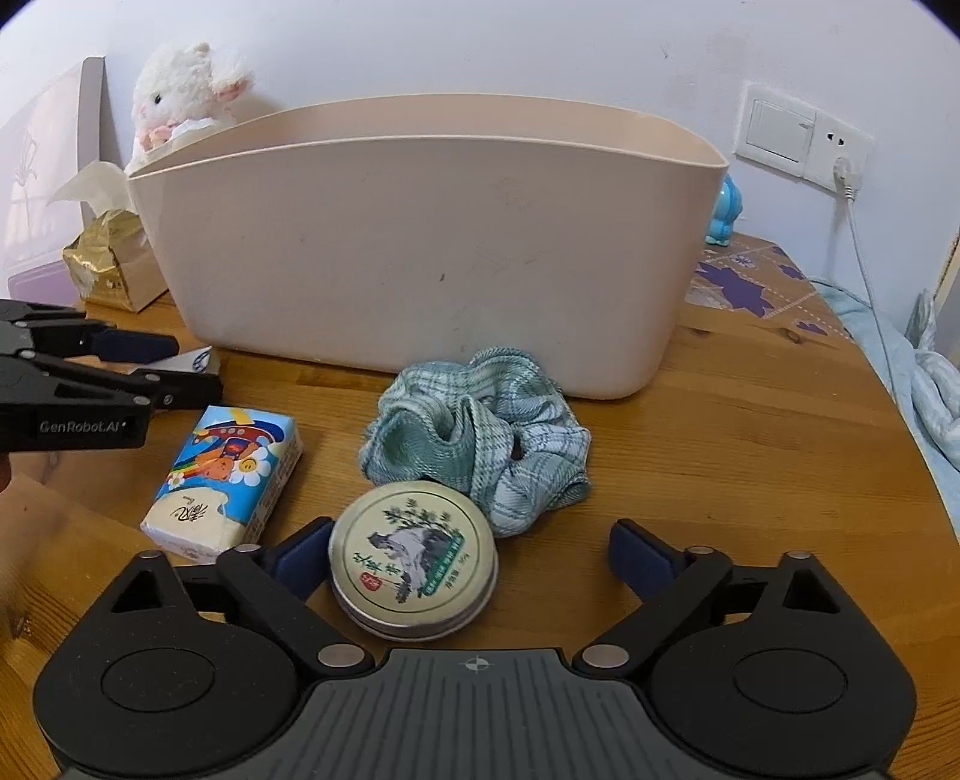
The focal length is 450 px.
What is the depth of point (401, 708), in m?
0.047
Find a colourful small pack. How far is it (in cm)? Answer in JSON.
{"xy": [215, 502], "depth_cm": 14.0}
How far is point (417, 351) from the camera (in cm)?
19.3
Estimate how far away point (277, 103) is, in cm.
37.2
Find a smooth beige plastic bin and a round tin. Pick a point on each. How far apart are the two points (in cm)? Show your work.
Smooth beige plastic bin: pixel (388, 234), depth: about 14.8 cm
Round tin: pixel (411, 548), depth: about 11.8 cm
Offset across the image: about 10.2 cm
Depth offset = 14.8 - 11.8 = 3.0 cm
Distance = sqrt(offset across the image^2 + depth offset^2) = sqrt(10.2^2 + 3.0^2) = 10.6 cm
